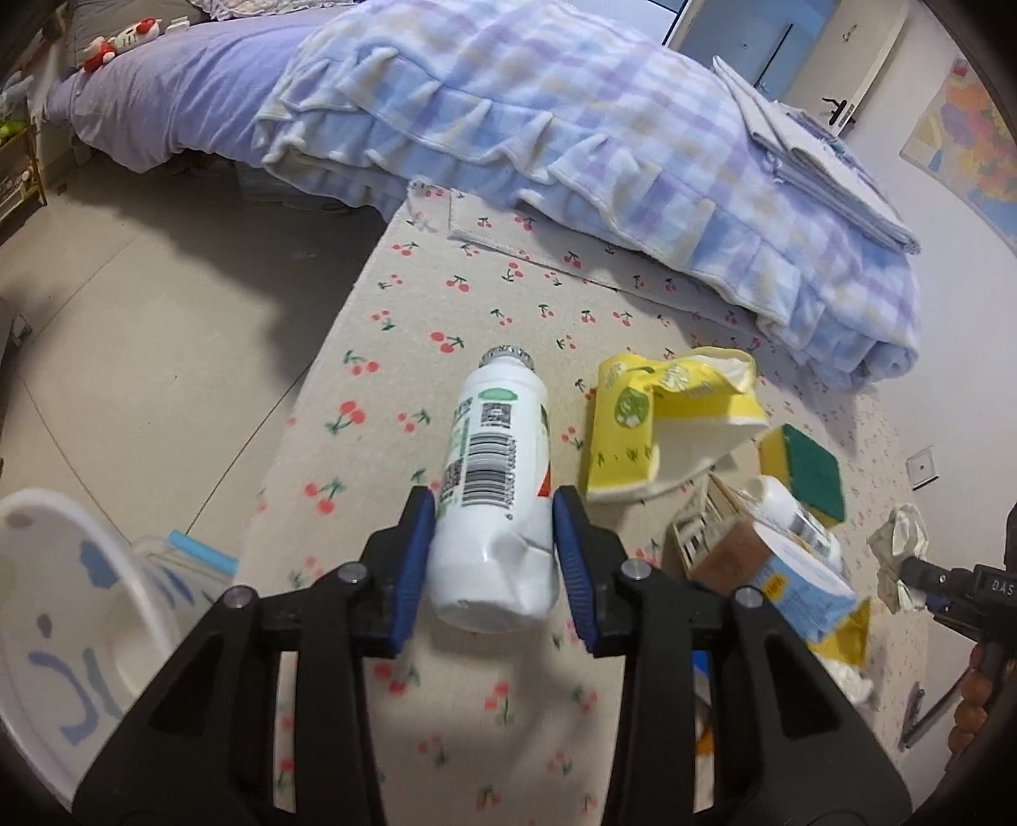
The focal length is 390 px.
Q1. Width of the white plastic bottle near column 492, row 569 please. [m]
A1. Around 0.033 meters

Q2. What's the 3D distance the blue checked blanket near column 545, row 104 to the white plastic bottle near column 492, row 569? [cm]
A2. Around 29.3 centimeters

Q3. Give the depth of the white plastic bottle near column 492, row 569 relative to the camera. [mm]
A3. Around 93 millimeters

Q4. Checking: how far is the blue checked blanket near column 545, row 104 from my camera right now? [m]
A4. Around 0.224 meters

